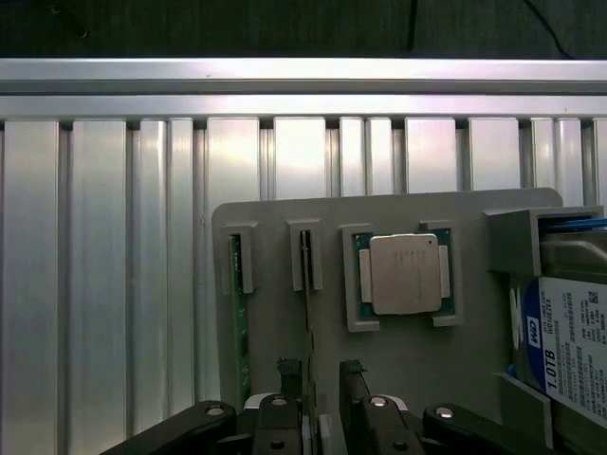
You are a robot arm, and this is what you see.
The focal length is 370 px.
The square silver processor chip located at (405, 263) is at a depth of 20.2cm.
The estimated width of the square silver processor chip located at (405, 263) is 3.7cm.
